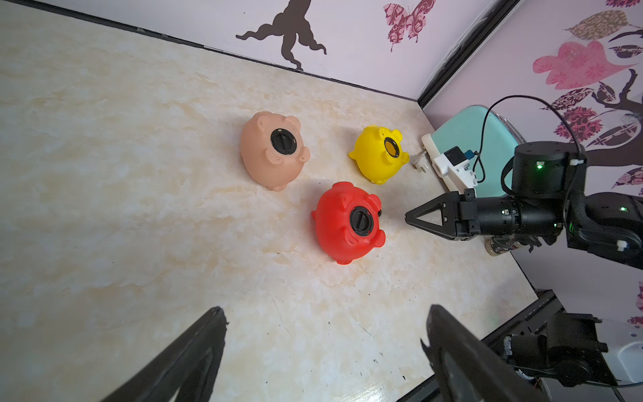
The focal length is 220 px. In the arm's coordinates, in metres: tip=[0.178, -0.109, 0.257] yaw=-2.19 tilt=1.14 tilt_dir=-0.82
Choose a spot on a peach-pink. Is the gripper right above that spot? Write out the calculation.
Peach-pink: at (284, 141)
Spot straight below the gripper: (245, 350)
Offset right in the picture ≈ -0.004 m
Offset up in the picture ≈ 0.252 m
Picture right, in the arm's axes = (cos(yaw), sin(yaw)) = (cos(-2.19), sin(-2.19)) = (-0.580, -0.814)
Picture up, in the arm's axes = (-sin(yaw), cos(yaw)) = (0.814, -0.580)
Move = offset right × picture right + offset up × picture up = -0.004 × (-0.580, -0.814) + 0.252 × (0.814, -0.580) = (0.207, -0.143) m
New position = tip + move = (0.178, -0.109) + (0.207, -0.143) = (0.385, -0.252) m
Distance to move = √(0.207² + (-0.143)²) = 0.252 m
Lined up (within 0.02 m)? 0.252 ≥ 0.02, so no
